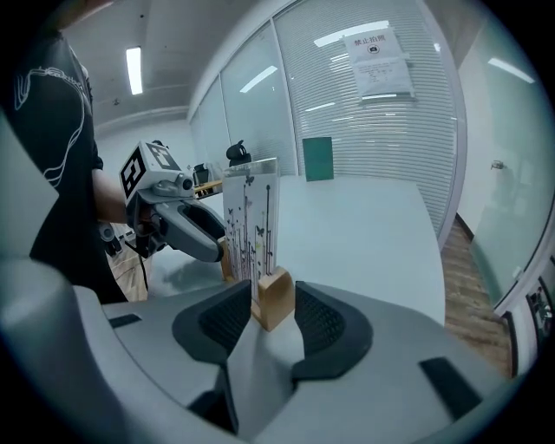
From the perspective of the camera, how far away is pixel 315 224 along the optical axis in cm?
30.0

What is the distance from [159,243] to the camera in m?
0.16

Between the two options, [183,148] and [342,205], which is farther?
[183,148]

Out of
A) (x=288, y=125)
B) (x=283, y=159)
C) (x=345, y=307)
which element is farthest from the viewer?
(x=283, y=159)

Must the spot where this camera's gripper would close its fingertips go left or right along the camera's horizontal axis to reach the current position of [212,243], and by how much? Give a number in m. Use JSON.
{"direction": "left", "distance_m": 0.064}

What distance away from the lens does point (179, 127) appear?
272.1cm

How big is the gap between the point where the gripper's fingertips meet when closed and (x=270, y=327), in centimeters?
5.4

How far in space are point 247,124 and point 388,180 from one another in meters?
1.52

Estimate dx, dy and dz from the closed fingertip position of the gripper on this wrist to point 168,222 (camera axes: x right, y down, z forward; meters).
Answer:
(-0.113, -0.050, 0.017)

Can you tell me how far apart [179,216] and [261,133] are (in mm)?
1438

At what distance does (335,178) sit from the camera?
0.78 meters

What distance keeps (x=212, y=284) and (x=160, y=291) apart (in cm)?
10.1

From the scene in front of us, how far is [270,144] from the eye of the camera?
121.8cm

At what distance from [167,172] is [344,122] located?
986 millimetres

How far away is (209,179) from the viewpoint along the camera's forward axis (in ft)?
9.35

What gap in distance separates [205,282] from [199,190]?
1846 mm

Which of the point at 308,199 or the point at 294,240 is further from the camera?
the point at 308,199

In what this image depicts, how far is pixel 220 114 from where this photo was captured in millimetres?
1611

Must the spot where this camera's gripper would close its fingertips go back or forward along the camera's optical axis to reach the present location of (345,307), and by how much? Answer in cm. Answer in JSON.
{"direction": "back", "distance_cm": 4.8}

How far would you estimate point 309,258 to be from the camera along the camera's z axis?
203 millimetres

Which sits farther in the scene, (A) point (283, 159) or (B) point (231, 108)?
(B) point (231, 108)

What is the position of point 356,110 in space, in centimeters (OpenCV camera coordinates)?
(50.3, -67.9, 59.0)

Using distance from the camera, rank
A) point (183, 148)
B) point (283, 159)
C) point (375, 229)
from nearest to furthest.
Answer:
point (375, 229), point (283, 159), point (183, 148)

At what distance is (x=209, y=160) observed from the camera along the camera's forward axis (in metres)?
2.54

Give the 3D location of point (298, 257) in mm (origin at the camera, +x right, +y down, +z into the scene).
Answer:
(38, 62, 209)

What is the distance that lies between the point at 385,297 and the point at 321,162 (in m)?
0.77

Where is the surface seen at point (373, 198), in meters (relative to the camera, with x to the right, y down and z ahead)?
(0.334, -0.075, 0.384)
